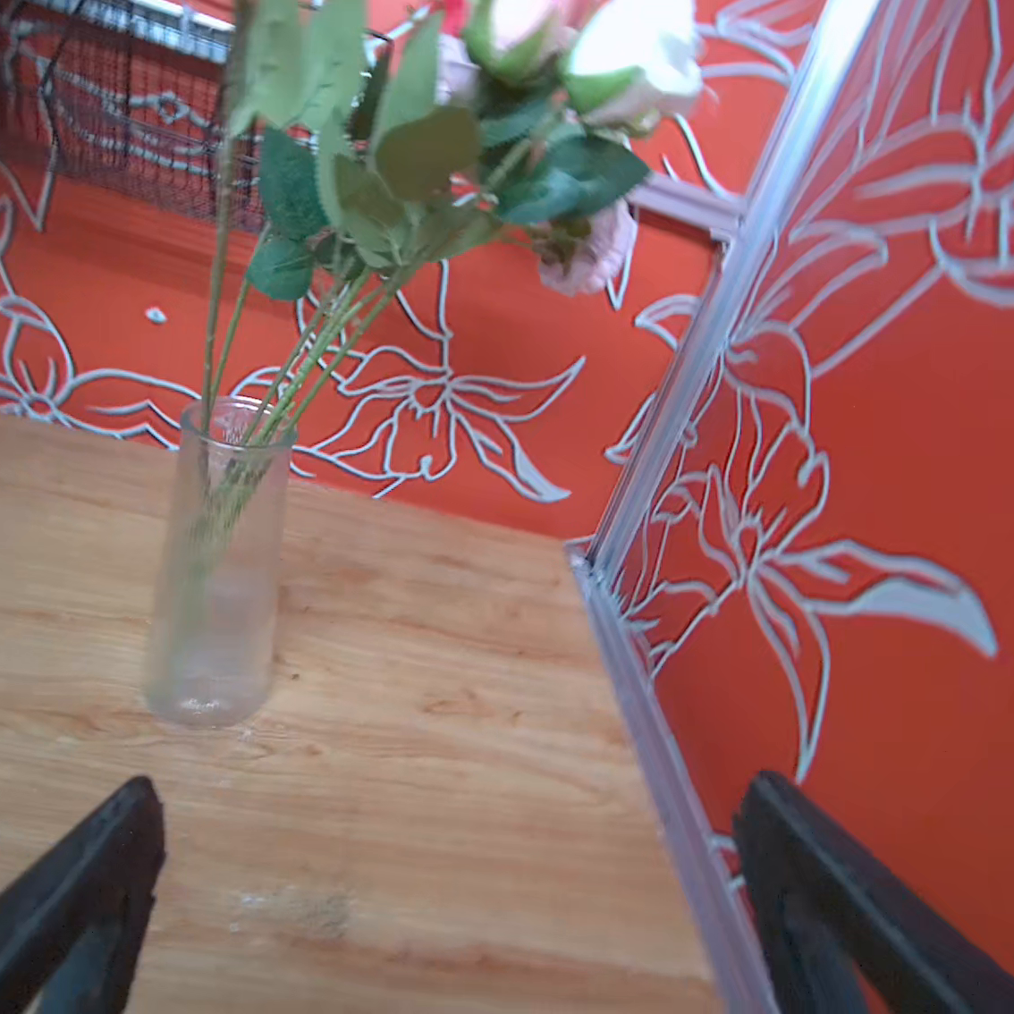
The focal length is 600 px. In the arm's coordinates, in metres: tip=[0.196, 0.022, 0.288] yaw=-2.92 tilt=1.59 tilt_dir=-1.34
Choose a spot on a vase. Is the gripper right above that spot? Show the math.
Vase: pixel (214, 609)
Going straight down, the gripper lands: below the picture
Offset right in the picture ≈ -0.104 m
Offset up in the picture ≈ 0.240 m
Picture right, in the arm's axes = (cos(yaw), sin(yaw)) = (cos(-2.92), sin(-2.92)) = (-0.976, -0.220)
Picture up, in the arm's axes = (-sin(yaw), cos(yaw)) = (0.220, -0.976)
Move = offset right * picture right + offset up * picture up = -0.104 * (-0.976, -0.220) + 0.240 * (0.220, -0.976) = (0.154, -0.211) m
New position = tip + move = (0.196, 0.022) + (0.154, -0.211) = (0.350, -0.189) m
Distance to move = sqrt(0.154^2 + (-0.211)^2) = 0.261 m
Lined up (within 0.02 m)? 0.261 >= 0.02, so no
